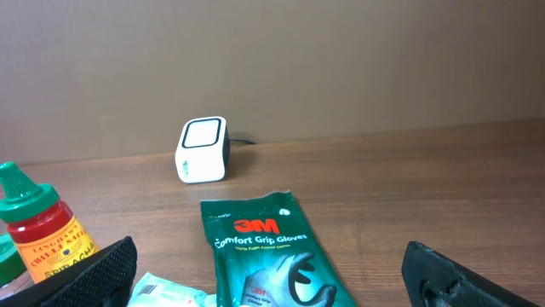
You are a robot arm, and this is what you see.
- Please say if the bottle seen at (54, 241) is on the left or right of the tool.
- left
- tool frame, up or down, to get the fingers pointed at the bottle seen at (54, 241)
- down
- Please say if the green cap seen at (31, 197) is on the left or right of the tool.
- left
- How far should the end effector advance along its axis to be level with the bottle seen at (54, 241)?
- 10.9 cm
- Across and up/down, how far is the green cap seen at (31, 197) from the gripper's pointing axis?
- left by 20.0 cm, down by 5.7 cm
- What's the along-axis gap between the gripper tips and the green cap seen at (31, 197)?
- 11.8 cm
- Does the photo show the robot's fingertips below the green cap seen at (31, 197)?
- yes
